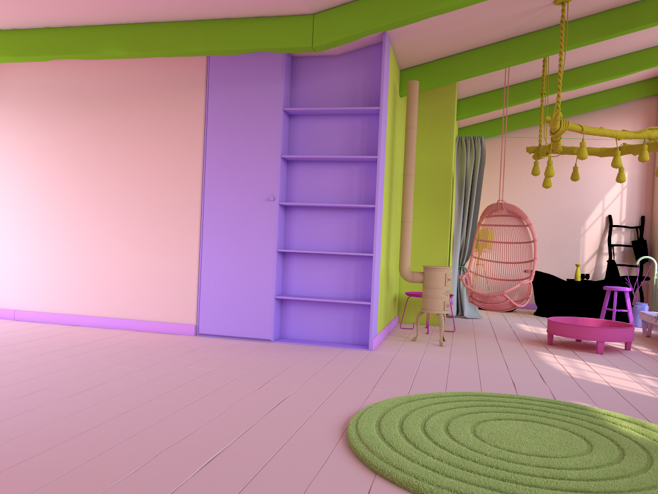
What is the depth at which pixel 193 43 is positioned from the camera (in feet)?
16.5

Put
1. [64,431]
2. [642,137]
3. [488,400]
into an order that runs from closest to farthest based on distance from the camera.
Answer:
1. [64,431]
2. [488,400]
3. [642,137]

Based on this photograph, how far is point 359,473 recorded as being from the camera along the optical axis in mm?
2533

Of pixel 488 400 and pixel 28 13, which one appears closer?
pixel 488 400

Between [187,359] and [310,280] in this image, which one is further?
[310,280]

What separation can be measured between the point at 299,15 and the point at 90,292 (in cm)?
365

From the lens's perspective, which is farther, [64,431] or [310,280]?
[310,280]

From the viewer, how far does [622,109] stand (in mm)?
9963

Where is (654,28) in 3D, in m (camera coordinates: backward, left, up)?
(-7.09, -4.05, 2.79)

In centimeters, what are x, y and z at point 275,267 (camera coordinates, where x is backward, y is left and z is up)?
(-572, 54, -14)

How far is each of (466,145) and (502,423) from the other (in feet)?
20.7

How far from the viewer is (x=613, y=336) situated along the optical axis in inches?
231

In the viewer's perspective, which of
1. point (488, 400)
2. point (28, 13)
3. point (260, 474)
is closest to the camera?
point (260, 474)

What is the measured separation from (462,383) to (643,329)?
445 cm

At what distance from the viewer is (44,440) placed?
109 inches

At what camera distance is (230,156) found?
5.80m

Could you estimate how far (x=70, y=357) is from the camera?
15.1ft

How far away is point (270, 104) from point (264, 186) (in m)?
0.82

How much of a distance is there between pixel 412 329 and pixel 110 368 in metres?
3.87

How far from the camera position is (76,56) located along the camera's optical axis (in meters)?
5.35

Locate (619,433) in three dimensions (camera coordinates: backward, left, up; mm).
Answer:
(-3133, -1595, -987)

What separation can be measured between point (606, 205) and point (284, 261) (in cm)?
680

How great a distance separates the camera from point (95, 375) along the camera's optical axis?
13.3 ft
